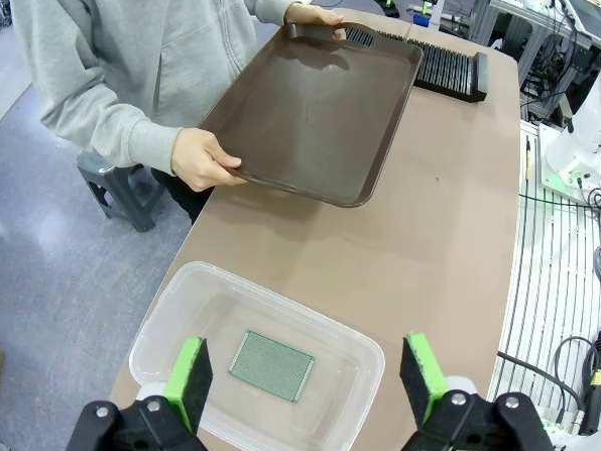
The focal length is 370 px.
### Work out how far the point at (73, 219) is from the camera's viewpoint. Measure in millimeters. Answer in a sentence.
The z-distance from the camera to the point at (73, 219) is 1663 millimeters.

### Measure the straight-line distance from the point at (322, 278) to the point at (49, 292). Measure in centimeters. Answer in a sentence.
The estimated distance from the point at (49, 292) to the point at (322, 278) is 155.9 centimeters.

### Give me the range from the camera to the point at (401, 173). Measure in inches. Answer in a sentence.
The point at (401, 173) is at a depth of 27.6 inches.

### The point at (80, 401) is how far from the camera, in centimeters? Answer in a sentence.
The distance between the lens and the point at (80, 401) is 123.9 centimeters.

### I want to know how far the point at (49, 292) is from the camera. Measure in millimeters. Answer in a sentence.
Looking through the camera, the point at (49, 292) is about 1477 millimeters away.

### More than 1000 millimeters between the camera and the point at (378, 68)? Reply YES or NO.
NO

